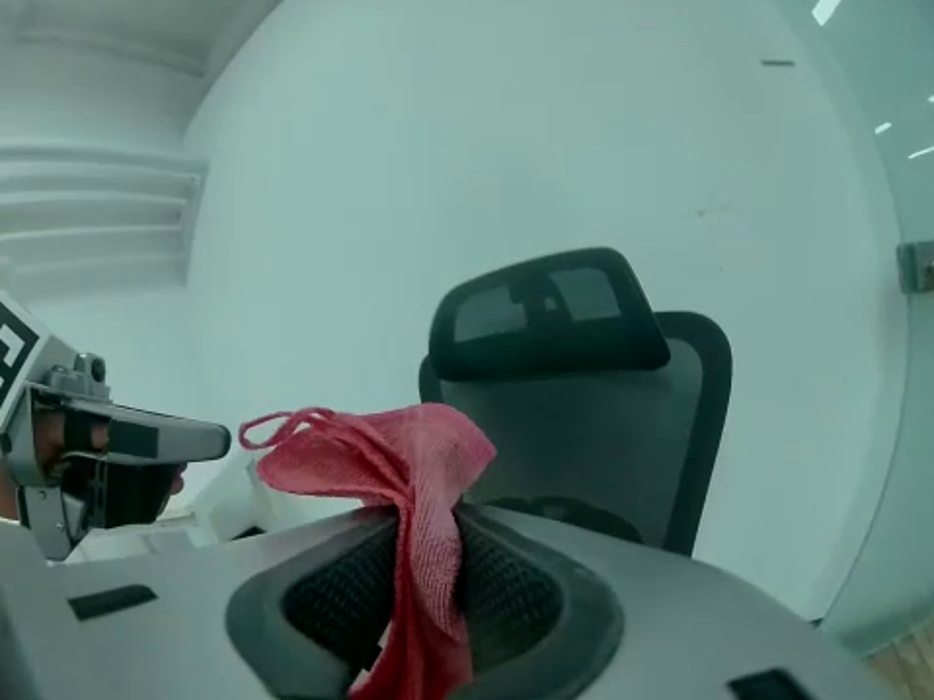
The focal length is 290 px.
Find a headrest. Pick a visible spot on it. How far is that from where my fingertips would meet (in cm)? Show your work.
Where the fingertips would meet: at (418, 498), depth ≈ 10.7 cm
Headrest: at (574, 311), depth ≈ 38.3 cm
Ahead = object depth - fingertip depth = 38.3 - 10.7 = 27.6 cm
Right of the fingertips ≈ 19.7 cm
Down from the fingertips ≈ -12.1 cm
Straight-line distance = √(ahead² + right² + down²) = √(27.6² + 19.7² + (-12.1)²) = 36.0 cm
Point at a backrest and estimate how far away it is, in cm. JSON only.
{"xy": [599, 400], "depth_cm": 40.3}
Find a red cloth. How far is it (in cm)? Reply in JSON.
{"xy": [412, 459], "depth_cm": 9.3}
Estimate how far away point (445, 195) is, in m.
0.58
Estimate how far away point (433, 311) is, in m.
0.65
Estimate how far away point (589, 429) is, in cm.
40.9
